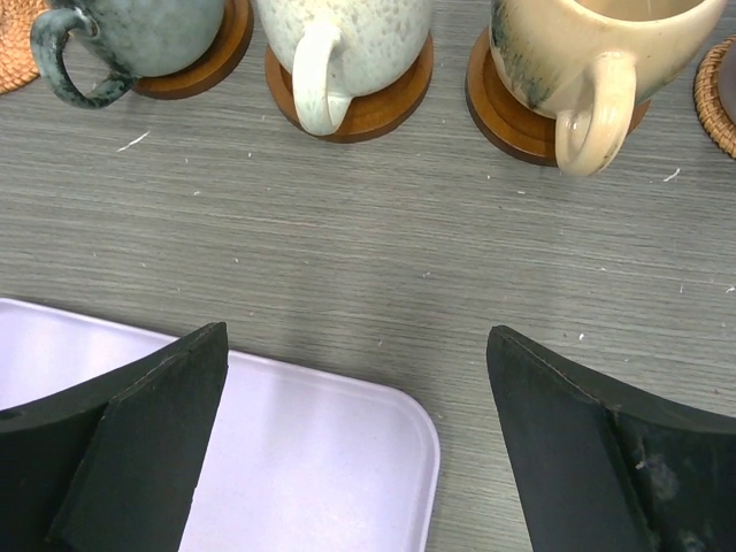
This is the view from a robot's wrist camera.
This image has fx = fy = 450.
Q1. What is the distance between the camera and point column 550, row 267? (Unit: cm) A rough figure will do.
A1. 26 centimeters

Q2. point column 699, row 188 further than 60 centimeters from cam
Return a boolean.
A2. false

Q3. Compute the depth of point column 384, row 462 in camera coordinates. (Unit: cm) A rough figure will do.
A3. 25 centimeters

